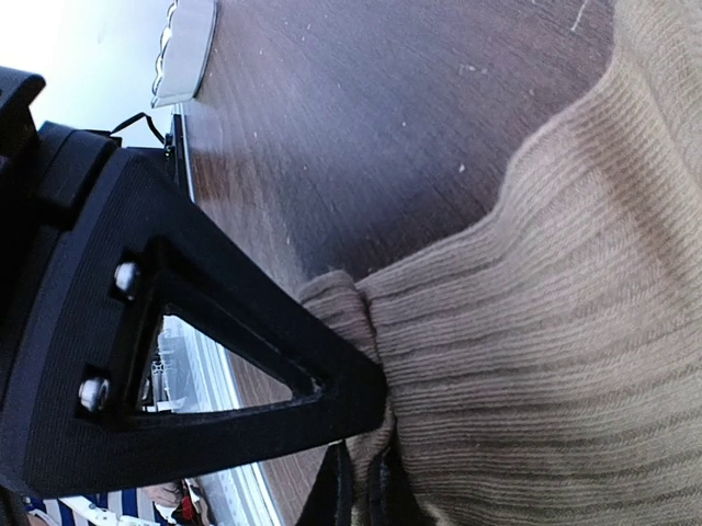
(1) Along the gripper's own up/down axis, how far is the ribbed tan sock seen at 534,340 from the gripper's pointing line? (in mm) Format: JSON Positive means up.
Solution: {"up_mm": 49}
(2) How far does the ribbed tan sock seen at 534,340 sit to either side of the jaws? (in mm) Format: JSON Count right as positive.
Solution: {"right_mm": 31}
